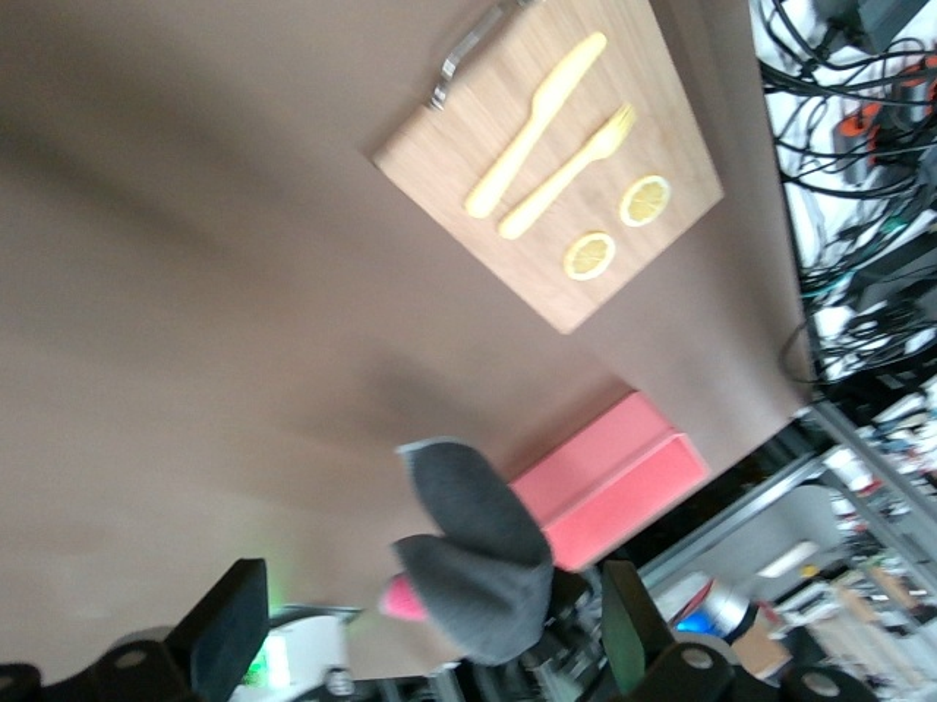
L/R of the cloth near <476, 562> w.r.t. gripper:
right
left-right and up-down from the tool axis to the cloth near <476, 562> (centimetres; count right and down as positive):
[1.3, 14.3]
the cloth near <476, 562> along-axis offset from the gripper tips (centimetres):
31.4
